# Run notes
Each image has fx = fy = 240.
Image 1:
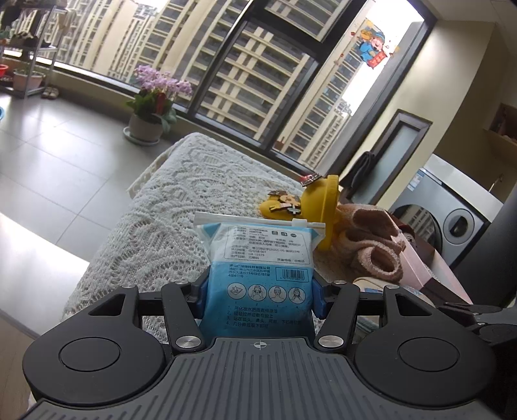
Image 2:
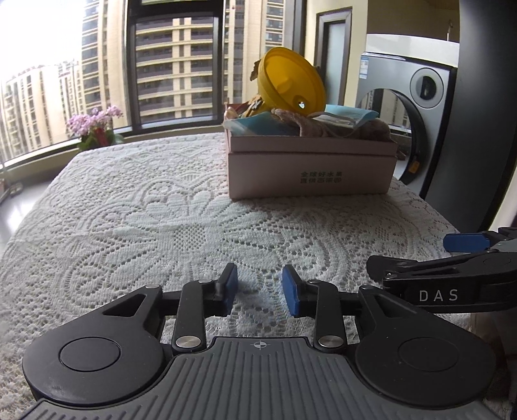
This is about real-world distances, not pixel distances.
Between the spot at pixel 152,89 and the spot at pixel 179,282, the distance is 1.88 m.
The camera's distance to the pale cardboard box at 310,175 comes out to 0.25 m.
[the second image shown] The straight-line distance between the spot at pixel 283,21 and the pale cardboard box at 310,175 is 2.03 m.
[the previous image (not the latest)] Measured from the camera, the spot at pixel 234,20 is 1.37 m away.
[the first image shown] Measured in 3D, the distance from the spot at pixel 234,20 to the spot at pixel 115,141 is 1.22 m.
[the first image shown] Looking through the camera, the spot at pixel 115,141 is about 1.29 m away.
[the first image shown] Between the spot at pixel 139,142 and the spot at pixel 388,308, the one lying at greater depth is the spot at pixel 139,142.
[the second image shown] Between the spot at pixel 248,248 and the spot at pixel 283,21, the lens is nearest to the spot at pixel 248,248.
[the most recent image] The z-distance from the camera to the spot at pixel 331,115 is 0.25 m.
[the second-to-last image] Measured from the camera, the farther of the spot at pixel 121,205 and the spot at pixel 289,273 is the spot at pixel 121,205.
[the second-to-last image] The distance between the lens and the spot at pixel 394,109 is 1.66 m.
